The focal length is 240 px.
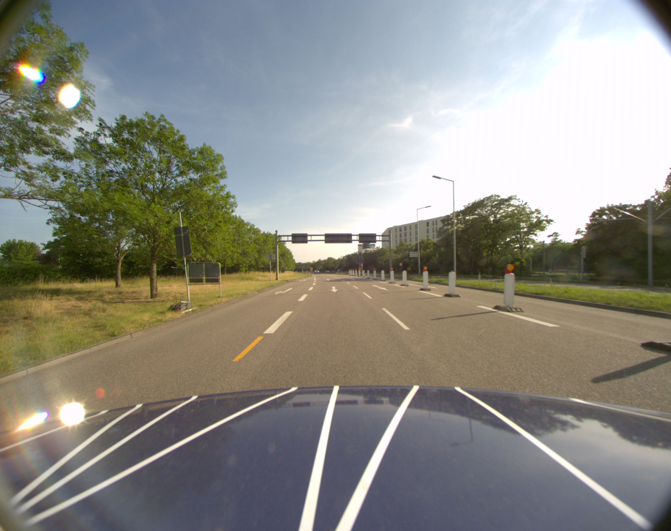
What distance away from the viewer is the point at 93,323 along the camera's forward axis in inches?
316

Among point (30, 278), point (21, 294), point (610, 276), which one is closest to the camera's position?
point (21, 294)

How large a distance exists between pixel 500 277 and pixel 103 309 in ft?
125

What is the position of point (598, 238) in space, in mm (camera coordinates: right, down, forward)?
(40235, -4495, 36294)

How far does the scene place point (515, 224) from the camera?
30.7m

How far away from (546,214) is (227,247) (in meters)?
40.1

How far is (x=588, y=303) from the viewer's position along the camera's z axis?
8.35 metres

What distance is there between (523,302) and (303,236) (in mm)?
29766

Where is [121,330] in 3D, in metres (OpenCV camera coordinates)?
(-6.10, 1.78, 6.68)

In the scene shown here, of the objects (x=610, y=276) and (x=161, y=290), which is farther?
(x=610, y=276)

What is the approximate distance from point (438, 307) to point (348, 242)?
91.3 ft

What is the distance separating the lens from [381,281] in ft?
84.5

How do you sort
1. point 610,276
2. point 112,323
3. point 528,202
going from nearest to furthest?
1. point 112,323
2. point 528,202
3. point 610,276

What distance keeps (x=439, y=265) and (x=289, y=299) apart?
4752cm

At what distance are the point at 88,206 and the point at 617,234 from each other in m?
54.8

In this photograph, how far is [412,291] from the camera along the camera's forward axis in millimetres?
15537

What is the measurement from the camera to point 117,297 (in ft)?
47.1

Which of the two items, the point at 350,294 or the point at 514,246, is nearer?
the point at 350,294

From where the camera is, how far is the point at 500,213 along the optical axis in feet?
122

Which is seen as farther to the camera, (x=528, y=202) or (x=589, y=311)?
(x=528, y=202)

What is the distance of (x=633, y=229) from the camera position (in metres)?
29.3

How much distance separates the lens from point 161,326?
721 centimetres

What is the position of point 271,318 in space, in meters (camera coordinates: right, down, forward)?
(-2.29, 1.77, 8.32)
